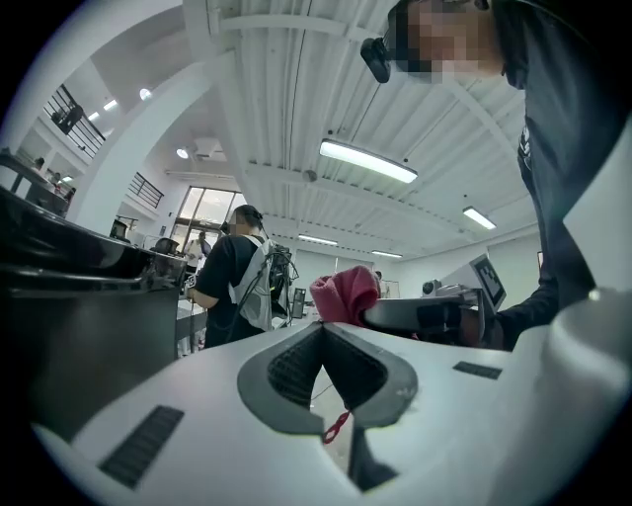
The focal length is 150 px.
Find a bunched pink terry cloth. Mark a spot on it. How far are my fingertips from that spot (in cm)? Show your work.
Where the fingertips would meet: at (329, 317), depth ≈ 11.0 cm
Bunched pink terry cloth: at (345, 295), depth ≈ 13.2 cm
Forward = object depth - fingertip depth = 13.2 - 11.0 = 2.2 cm
Right of the fingertips ≈ 1.5 cm
Down from the fingertips ≈ -1.0 cm
Distance = sqrt(forward^2 + right^2 + down^2) = sqrt(2.2^2 + 1.5^2 + (-1.0)^2) = 2.8 cm
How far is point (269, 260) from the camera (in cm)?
67.5
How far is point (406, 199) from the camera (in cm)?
246.9
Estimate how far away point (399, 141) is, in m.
1.431
